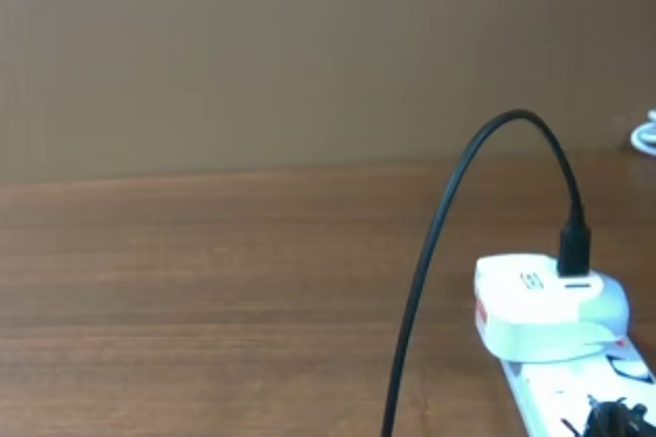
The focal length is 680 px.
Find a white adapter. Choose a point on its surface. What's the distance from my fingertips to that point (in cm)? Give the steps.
Where the fingertips would meet: at (252, 435), depth: about 9.5 cm
White adapter: at (554, 317), depth: about 32.2 cm
Forward = object depth - fingertip depth = 32.2 - 9.5 = 22.7 cm
Right of the fingertips: about 14.4 cm
Down from the fingertips: about 2.7 cm
Straight-line distance = sqrt(forward^2 + right^2 + down^2) = sqrt(22.7^2 + 14.4^2 + 2.7^2) = 27.0 cm
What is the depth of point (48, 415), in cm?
35.8
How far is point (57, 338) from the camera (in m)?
0.417
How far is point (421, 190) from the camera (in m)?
0.559
